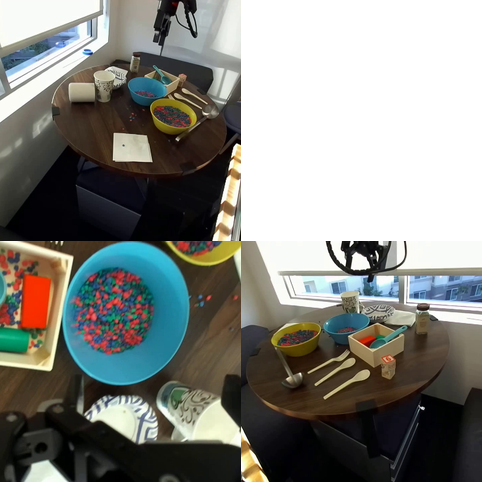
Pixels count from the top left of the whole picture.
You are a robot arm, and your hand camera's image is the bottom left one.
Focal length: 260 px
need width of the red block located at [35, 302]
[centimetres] 3.1 cm.
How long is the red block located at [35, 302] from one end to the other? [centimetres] 6.2 cm.
